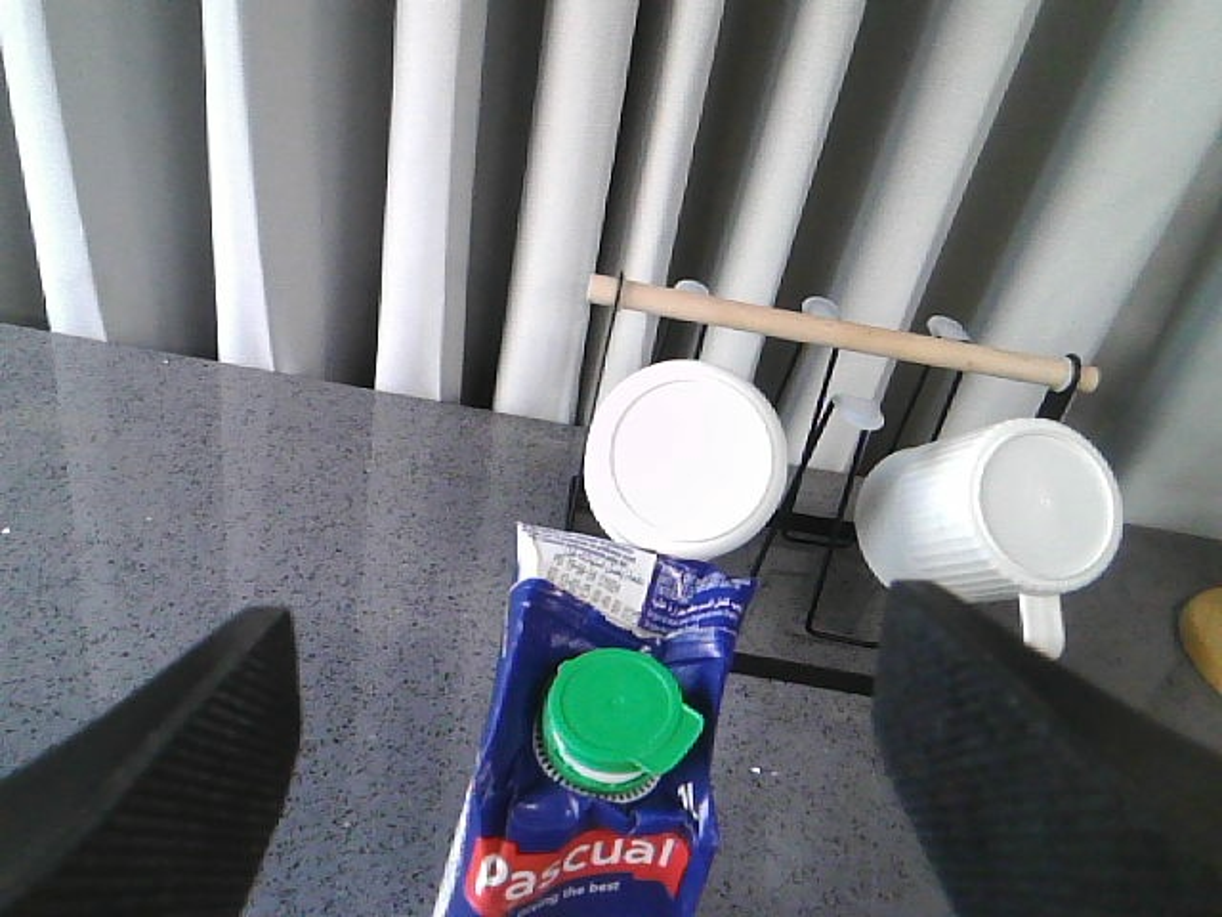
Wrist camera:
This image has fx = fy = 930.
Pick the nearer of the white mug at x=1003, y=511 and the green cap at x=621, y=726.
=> the green cap
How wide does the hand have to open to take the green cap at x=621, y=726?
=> 34 millimeters
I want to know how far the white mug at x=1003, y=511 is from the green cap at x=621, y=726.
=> 250 millimeters
